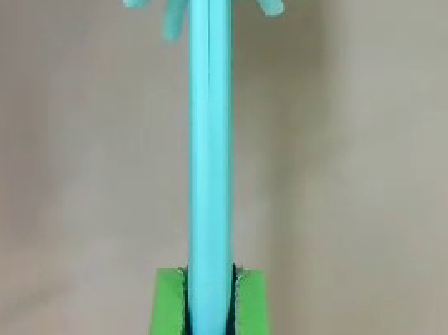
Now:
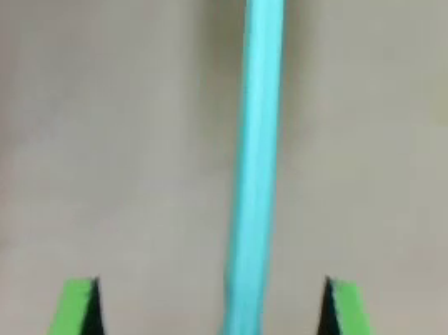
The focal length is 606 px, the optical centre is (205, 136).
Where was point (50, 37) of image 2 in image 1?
[80, 68]
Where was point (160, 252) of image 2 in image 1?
hidden
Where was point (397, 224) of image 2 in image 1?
out of view
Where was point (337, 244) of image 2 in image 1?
[402, 252]
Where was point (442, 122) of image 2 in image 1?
out of view
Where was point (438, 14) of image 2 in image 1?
out of view
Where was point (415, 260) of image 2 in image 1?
out of view
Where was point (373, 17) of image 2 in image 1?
out of view
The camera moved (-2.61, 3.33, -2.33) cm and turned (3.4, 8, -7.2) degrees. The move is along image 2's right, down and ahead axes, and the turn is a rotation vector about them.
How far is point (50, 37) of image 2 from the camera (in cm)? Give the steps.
Same point in image 1: (80, 68)
Lens distortion: too large to triangulate
Depth by eye ≈ 41.5 cm
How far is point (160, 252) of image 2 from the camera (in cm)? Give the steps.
Same point in image 1: hidden, so can't triangulate
Depth by eye ≈ 37.9 cm
